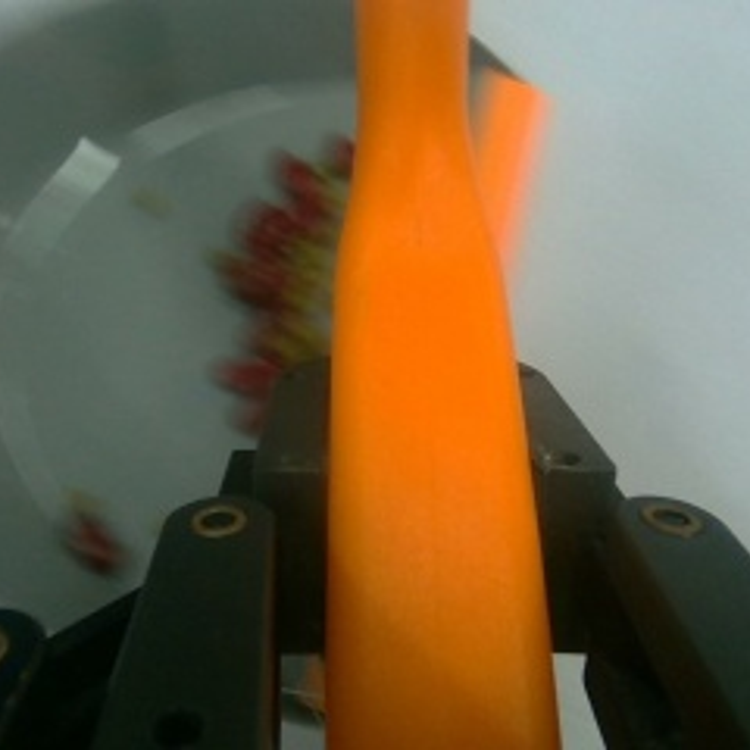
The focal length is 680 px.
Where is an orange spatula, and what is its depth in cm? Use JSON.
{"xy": [439, 642], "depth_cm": 6.6}
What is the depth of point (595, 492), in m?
0.076
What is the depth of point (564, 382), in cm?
15.7
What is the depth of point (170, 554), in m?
0.066
